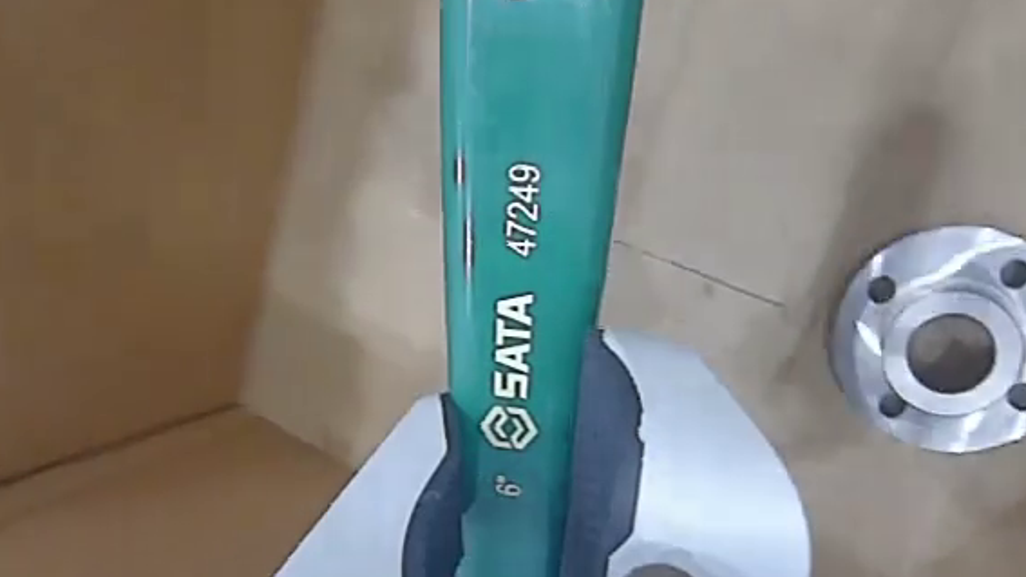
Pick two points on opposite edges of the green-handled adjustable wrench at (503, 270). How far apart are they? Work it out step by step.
True size ≈ 2.1 cm
Edges: (445, 266), (605, 278)
Apparent size = √((605 - 445)² + (278 - 266)²) = 160 px
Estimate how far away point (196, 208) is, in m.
0.265
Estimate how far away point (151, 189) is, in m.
0.247
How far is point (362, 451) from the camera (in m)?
0.308
